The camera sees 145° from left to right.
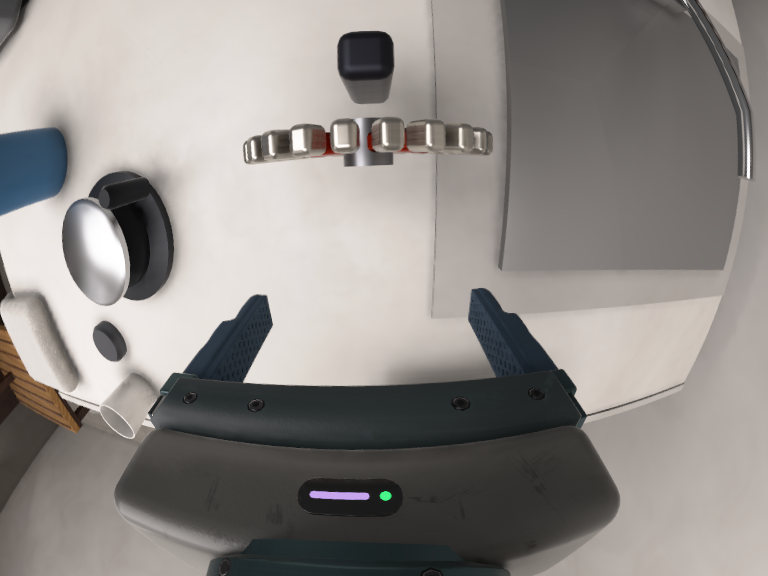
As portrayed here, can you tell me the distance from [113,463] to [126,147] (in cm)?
298.4

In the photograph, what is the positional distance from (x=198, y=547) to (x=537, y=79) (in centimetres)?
35.7

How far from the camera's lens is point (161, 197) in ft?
0.887

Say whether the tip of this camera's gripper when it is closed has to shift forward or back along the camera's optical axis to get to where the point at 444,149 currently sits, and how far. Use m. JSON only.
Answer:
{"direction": "back", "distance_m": 0.056}

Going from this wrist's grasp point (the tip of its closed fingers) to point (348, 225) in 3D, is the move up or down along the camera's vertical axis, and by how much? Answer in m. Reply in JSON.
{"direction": "up", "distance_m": 0.072}

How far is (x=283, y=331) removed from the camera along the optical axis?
13.55 inches

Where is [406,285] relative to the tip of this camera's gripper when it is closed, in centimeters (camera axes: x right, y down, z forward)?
(3.2, -1.3, 15.9)

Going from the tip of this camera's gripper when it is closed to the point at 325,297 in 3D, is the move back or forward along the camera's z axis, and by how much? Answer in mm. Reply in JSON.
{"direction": "forward", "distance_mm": 163}

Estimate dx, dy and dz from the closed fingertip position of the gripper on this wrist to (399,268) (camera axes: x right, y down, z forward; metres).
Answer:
(0.024, -0.031, 0.151)

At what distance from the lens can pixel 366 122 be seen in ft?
0.424

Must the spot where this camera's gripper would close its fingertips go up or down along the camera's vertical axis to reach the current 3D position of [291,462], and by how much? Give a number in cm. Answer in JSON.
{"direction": "down", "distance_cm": 2.4}

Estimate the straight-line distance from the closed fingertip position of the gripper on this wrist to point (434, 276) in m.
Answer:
0.163

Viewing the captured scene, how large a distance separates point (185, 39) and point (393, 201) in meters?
0.300

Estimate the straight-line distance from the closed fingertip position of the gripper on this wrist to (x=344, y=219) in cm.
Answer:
15.3

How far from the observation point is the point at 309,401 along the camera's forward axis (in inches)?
2.74

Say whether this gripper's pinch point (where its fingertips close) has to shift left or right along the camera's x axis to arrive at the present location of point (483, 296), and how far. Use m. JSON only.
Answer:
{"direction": "right", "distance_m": 0.059}

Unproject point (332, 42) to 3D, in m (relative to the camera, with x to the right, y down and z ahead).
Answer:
(-0.048, -0.230, 0.216)

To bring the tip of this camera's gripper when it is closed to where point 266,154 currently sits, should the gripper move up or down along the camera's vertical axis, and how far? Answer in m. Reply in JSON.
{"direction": "up", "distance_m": 0.060}

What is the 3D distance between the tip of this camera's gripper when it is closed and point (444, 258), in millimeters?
163

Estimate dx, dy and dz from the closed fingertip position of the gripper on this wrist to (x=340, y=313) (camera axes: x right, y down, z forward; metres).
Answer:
(-0.040, 0.018, 0.172)
